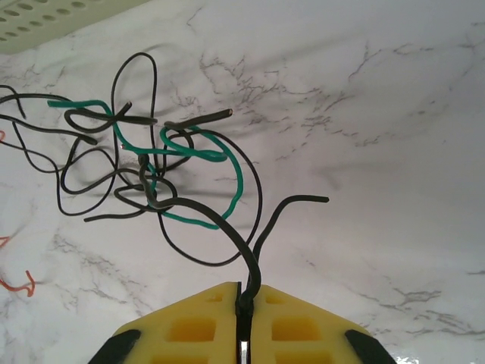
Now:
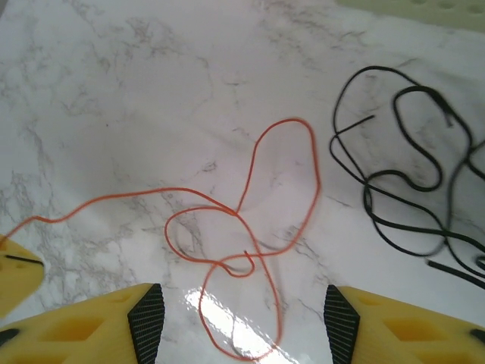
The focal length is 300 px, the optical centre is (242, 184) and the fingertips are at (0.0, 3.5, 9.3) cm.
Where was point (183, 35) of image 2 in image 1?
out of view
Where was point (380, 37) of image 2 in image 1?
[42, 62]
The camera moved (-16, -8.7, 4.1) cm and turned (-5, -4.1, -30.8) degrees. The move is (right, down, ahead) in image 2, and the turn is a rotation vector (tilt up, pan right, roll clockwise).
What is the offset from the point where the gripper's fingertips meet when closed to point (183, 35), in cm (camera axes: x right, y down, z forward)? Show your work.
Same point in image 1: out of view, so can't triangulate
Depth ≈ 27.8 cm
Right of the camera ≈ -5.6 cm
Down from the camera ≈ -13.9 cm
From the fingertips = (right, down, depth) − fingertips = (-5.6, -13.9, 27.8) − (0.0, 3.5, 9.3) = (-5.6, -17.4, 18.5) cm
Would closing now pinch that exact spot? no
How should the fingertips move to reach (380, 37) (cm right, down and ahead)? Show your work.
Same point in image 1: (42, 62)
Lens distortion: small
Corrected for the turn = (42, 62) rotated by (5, 4.1, 30.8) degrees = (158, -46)
Disparity in x = 158 − 380 = -222 px
Pixels from centre = 158 − 242 = -84 px
Depth = (focal length × move right − pixels from centre × move ahead) / disparity = (300 × (-16) − (-84) × 4.1) / (-222) = (-4800 − (-344.4)) / (-222) = -4455.6 / (-222) = 20.1 cm
Right of the camera ≈ 9.3 cm
Down from the camera ≈ -10.0 cm
From the fingertips = (right, down, depth) − fingertips = (9.3, -10.0, 20.1) − (0.0, 3.5, 9.3) = (9.3, -13.5, 10.8) cm
Would closing now pinch that exact spot? no
